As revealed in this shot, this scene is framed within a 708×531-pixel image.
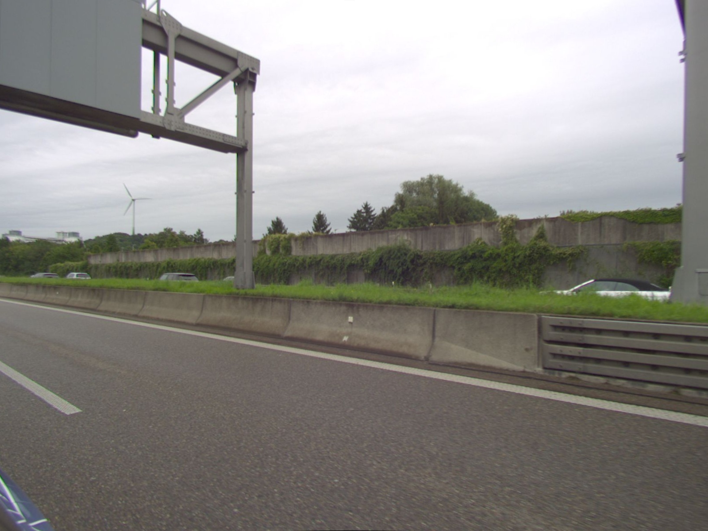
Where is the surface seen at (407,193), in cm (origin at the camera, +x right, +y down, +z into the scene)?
(911, -1184, 7473)

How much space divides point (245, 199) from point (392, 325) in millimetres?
7849

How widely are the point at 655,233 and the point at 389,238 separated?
865 inches

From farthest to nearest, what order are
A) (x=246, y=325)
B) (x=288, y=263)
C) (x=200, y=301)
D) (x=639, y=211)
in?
1. (x=288, y=263)
2. (x=639, y=211)
3. (x=200, y=301)
4. (x=246, y=325)

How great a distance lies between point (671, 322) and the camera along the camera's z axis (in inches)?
90.7

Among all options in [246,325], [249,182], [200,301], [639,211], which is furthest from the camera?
[639,211]

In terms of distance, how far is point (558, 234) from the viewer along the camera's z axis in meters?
34.2

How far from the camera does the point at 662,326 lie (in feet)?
8.01

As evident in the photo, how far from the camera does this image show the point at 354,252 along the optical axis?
47.1 meters

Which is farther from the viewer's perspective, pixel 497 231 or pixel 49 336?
pixel 497 231

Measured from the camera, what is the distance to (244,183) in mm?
13532

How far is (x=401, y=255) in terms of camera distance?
42222mm

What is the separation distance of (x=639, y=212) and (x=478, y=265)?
11.8 m

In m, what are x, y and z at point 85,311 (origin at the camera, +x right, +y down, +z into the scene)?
(-10.09, 1.68, 16.56)

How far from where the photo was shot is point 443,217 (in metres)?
60.0

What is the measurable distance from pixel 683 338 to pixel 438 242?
38.7 meters

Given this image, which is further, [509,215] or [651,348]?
[509,215]

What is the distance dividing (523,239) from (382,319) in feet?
102

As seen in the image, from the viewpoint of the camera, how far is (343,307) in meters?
8.26

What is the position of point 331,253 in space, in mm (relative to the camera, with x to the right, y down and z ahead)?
(-2555, -1312, 49374)

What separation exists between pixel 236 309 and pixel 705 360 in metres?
9.50

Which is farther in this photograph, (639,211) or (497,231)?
(497,231)

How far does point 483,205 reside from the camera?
59.9 meters
